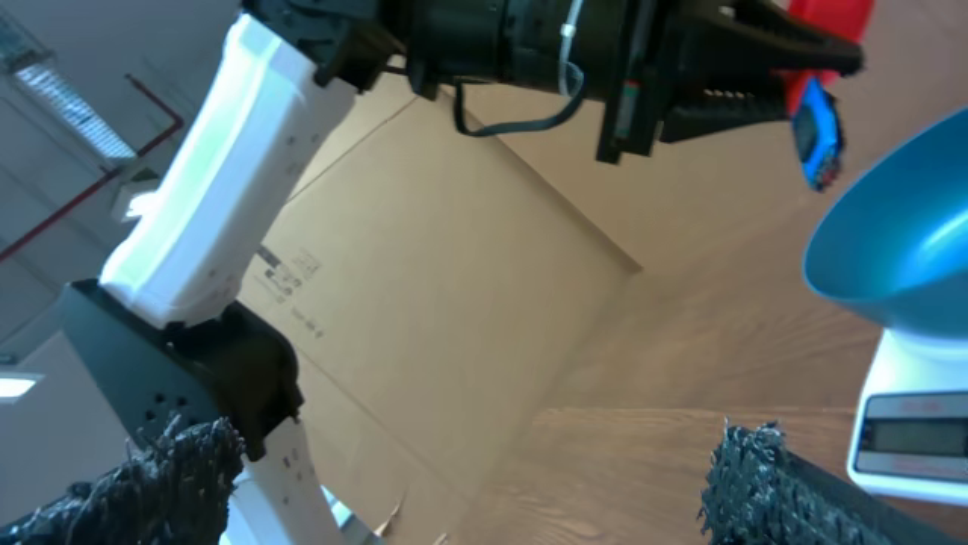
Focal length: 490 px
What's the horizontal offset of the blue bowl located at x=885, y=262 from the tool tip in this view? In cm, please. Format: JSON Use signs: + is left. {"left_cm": -29.9}
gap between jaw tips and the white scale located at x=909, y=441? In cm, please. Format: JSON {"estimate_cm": 33.5}
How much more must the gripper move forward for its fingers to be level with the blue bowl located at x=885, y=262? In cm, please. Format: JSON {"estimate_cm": 26.1}
